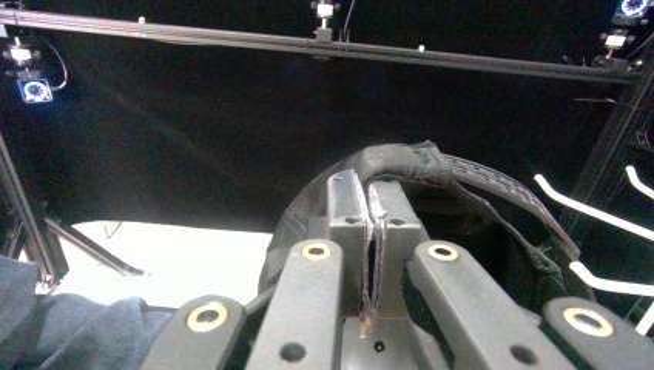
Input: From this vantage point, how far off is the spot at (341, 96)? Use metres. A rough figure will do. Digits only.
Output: 1.14
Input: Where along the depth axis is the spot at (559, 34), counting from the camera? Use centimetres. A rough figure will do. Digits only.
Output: 108
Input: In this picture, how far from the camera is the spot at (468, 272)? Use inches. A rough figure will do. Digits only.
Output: 3
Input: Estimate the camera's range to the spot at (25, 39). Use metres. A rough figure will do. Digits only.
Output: 1.01
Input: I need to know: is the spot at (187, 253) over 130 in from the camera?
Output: No.
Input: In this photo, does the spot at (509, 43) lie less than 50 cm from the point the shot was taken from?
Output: No.
